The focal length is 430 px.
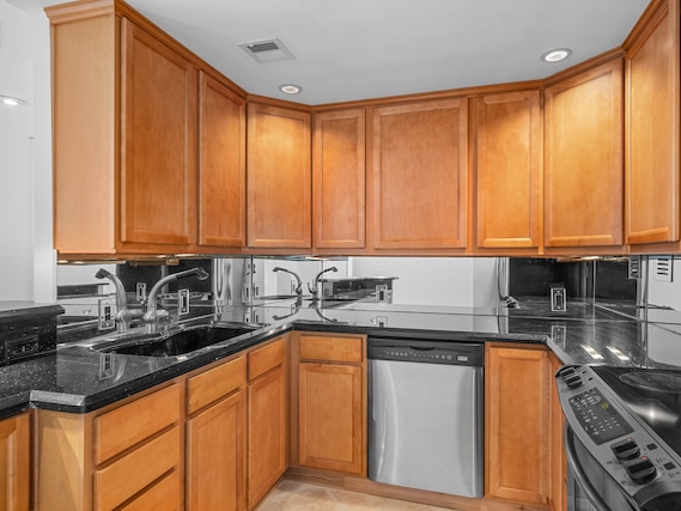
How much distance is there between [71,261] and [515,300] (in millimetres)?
2538

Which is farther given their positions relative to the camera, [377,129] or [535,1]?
[377,129]

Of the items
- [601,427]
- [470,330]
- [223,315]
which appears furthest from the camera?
[223,315]

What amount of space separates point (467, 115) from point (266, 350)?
1826mm

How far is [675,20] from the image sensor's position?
1.63 metres

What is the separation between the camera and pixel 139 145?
1963 mm

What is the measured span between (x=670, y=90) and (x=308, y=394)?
223 cm

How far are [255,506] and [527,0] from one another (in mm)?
2677

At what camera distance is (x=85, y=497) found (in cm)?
124

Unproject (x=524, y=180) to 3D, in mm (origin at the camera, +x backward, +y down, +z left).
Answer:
(-2544, -448, -1096)

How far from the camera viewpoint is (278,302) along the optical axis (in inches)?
126

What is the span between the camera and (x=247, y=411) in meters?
2.07

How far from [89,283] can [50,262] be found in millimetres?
245

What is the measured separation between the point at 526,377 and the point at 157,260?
2.14 metres

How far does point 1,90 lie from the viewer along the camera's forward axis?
1886 mm

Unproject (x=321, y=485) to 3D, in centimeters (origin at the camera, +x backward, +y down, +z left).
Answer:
(-250, 132, 11)

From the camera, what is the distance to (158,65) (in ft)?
6.83

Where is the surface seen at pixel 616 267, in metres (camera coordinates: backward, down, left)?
(-2.59, 0.07, -1.68)

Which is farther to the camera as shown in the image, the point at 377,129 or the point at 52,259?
the point at 377,129

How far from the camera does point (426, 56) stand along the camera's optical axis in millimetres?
2252

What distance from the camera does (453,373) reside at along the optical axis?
2208 millimetres

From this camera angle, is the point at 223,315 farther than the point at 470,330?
Yes

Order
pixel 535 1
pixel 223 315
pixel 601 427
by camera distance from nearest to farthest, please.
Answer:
pixel 601 427
pixel 535 1
pixel 223 315
